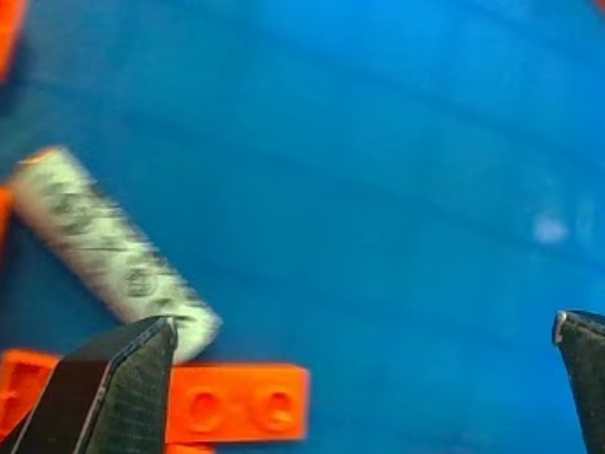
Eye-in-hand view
Assess if the point at (267, 366) is at a larger distance from the camera than the point at (164, 330).
(A) No
(B) Yes
B
distance camera the point at (332, 437)
(A) 0.305 m
(B) 0.100 m
(C) 0.175 m
C
Next: the point at (73, 320) or the point at (275, 50), which is closer to the camera?
(A) the point at (275, 50)
(B) the point at (73, 320)
B
